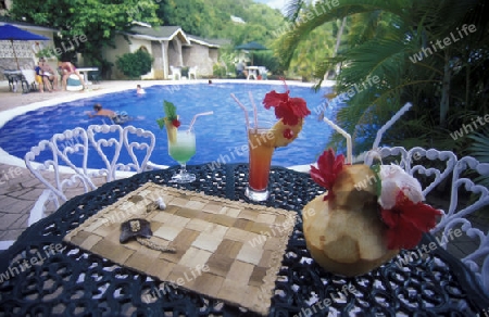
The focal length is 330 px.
### What's the distance to the drinking straw near x=346, y=136 from the camera position?
[A] 54.0 cm
[B] 124.6 cm
[C] 189.2 cm
[D] 82.0 cm
A

### What's the distance to the coconut shell drink from the camera position?
[A] 49.7 cm
[B] 27.5 cm
[C] 89.7 cm
A

### What's the distance to the tall cocktail glass near x=260, y=161 from the camera position?
[A] 24.7 cm
[B] 80.3 cm
[C] 44.5 cm
B

### What's the distance to the spot at pixel x=347, y=257 from the camera position?
[A] 27.3 cm
[B] 49.5 cm
B

### What's the distance to the spot at pixel x=415, y=220 from the camera position?
[A] 77.5 cm
[B] 45.7 cm
B

### What's the distance to the spot at pixel x=333, y=208 from the camera position?
[A] 104.2 cm
[B] 211.6 cm
[C] 25.3 cm
[D] 51.4 cm
D

### What's the spatial distance between the tall cocktail glass near x=260, y=161 and the drinking straw near x=346, y=136?
[A] 13.7 cm
[B] 29.7 cm
B

### Tell me the distance from the viewpoint to the spot at pixel x=303, y=265.
[A] 58.6 cm
[B] 109.3 cm
[C] 203.9 cm
A

